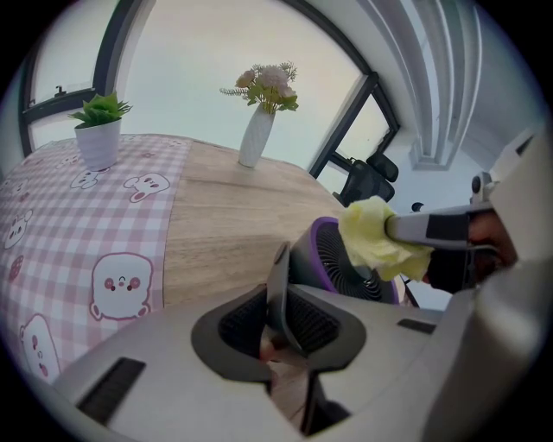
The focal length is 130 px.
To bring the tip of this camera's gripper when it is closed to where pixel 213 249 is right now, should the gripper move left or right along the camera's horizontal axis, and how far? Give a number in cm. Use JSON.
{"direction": "left", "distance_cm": 9.0}

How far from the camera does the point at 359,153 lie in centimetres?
131.0

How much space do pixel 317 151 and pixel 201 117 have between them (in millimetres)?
1006

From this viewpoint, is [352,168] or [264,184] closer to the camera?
[264,184]

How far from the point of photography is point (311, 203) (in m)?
0.407

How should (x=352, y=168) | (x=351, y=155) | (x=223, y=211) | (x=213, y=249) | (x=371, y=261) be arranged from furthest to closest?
(x=351, y=155) > (x=352, y=168) > (x=223, y=211) > (x=213, y=249) > (x=371, y=261)

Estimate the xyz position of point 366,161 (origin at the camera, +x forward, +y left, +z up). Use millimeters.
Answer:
(1016, -859, 556)

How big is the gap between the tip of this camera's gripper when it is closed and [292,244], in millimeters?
126

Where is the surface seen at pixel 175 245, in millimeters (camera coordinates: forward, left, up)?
(141, 126, -31)

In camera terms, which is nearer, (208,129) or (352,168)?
(208,129)

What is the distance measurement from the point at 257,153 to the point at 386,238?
1.297ft

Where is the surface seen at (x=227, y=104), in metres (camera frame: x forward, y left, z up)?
(0.625, 0.295, 0.724)

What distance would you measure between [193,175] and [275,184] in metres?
0.229

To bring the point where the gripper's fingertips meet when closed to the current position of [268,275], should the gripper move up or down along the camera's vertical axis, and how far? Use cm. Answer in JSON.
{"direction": "down", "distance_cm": 2.2}

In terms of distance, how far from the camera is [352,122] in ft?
3.002

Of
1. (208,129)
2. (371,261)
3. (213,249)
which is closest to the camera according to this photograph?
(371,261)

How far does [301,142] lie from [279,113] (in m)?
0.320

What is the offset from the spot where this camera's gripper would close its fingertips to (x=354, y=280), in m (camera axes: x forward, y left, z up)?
(0.026, -0.088, -0.018)

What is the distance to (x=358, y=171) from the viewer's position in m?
1.037

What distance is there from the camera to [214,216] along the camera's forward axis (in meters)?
0.204

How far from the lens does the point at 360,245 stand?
0.130m

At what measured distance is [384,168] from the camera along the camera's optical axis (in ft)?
3.142

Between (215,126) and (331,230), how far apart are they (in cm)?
94.4

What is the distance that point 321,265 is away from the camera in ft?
0.388

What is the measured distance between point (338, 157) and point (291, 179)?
3.403ft

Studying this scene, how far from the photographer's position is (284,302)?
0.097m

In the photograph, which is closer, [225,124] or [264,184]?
[264,184]
